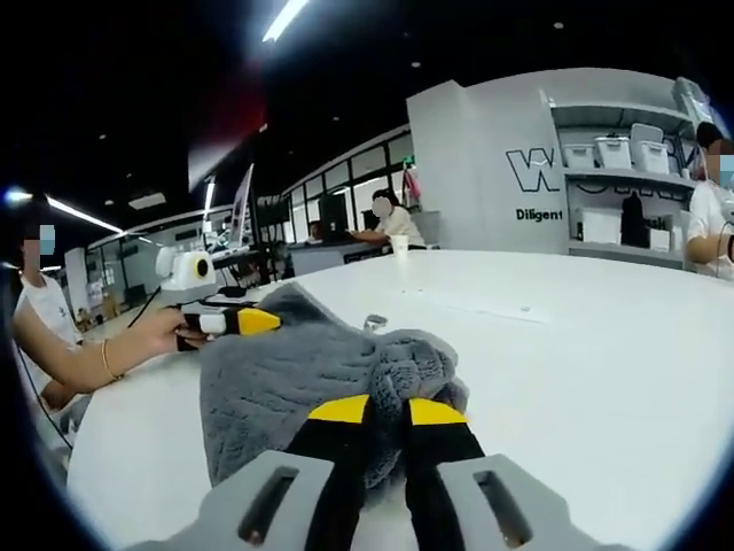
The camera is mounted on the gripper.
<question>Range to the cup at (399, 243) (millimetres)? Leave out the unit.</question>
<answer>954</answer>
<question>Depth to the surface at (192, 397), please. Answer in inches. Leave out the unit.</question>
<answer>7</answer>
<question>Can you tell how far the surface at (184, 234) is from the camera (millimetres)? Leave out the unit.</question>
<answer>4227</answer>
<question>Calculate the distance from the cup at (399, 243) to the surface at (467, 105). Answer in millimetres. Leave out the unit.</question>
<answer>2374</answer>
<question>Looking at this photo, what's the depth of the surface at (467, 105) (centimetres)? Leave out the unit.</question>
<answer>204</answer>
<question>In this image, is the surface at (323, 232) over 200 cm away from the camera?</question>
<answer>yes</answer>
